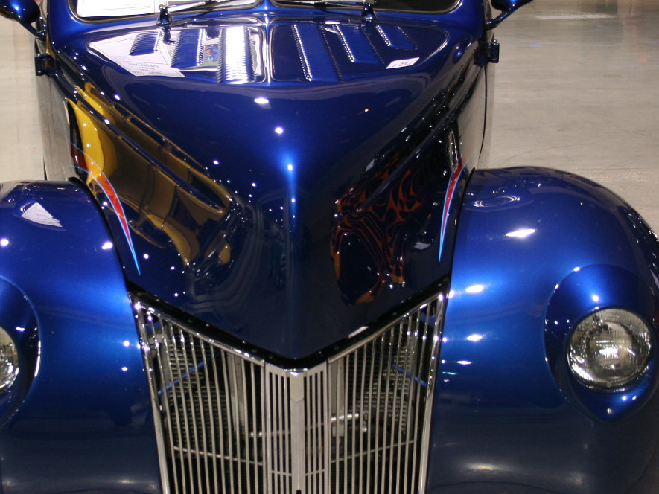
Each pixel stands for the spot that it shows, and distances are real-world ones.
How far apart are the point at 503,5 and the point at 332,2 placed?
819mm

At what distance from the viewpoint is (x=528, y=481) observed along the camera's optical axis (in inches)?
88.3

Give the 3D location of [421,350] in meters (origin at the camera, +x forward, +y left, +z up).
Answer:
(2.22, -0.19, -0.21)

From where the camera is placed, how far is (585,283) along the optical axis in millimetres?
2255

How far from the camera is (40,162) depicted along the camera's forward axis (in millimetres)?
6152

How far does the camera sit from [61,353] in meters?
2.13

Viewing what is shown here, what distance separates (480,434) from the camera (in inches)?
86.6

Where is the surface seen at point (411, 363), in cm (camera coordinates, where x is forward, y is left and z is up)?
(221, -17, -24)

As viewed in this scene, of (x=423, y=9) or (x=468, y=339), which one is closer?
(x=468, y=339)

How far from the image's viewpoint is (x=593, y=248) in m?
2.34

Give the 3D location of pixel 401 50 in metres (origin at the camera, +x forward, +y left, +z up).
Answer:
(2.85, -0.19, 0.53)

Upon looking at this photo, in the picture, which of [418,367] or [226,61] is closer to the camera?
[418,367]

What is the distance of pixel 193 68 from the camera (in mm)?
2603

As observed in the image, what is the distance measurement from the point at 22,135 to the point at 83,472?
5.14 meters

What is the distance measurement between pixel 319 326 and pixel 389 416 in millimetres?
250

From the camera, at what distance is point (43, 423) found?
6.93ft

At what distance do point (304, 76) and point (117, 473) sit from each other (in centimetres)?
102

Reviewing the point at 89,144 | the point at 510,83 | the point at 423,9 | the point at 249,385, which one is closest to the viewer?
the point at 249,385

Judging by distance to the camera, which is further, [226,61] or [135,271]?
[226,61]

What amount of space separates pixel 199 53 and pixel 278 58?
0.73 feet

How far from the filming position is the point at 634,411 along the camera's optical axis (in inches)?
87.2

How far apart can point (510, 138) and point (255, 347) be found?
190 inches

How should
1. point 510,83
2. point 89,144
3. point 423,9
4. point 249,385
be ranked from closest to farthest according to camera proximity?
point 249,385, point 89,144, point 423,9, point 510,83
